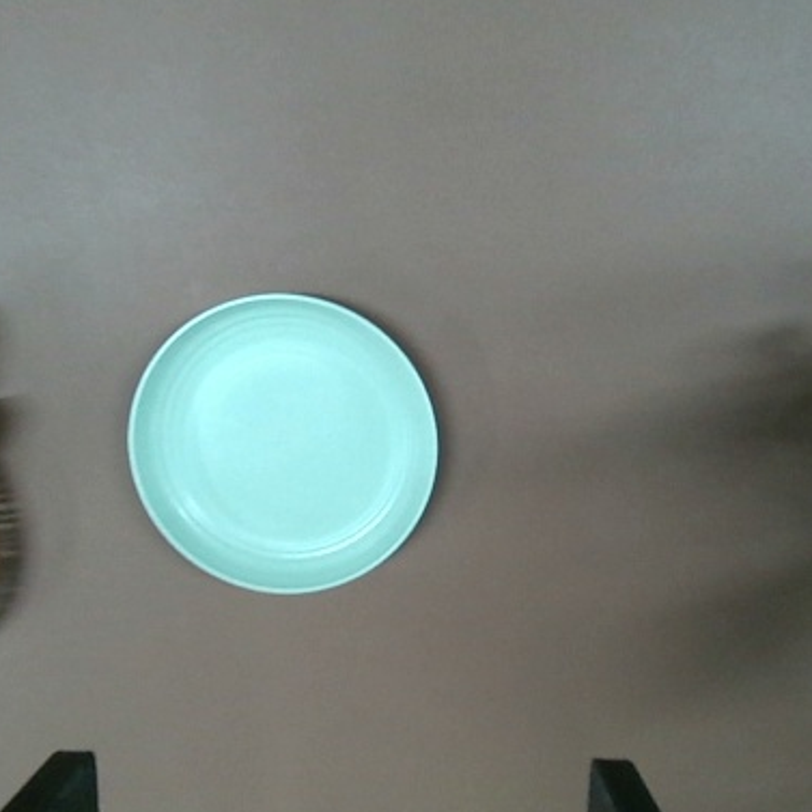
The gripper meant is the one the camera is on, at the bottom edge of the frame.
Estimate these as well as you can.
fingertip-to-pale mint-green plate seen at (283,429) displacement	left 6.5 centimetres, up 6.9 centimetres and forward 39.6 centimetres
